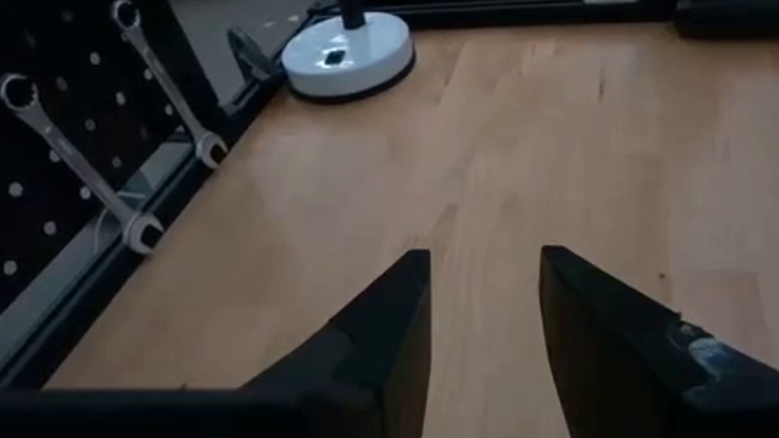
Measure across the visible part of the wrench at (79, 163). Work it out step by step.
Physical size ~ 14.0 cm
Edges: (2, 78), (153, 245)
Size in the image = sqrt((153 - 2)**2 + (245 - 78)**2) = 225 px
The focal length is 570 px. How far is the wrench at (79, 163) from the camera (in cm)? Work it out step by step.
Depth = focal length * physical size / size in the image = 570 * 14.0 / 225 = 35.5 cm
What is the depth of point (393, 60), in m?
0.514
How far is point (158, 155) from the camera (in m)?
0.445
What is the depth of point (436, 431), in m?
0.271
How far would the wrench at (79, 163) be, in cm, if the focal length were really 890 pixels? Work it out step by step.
Depth = focal length * physical size / size in the image = 890 * 14.0 / 225 = 55.4 cm
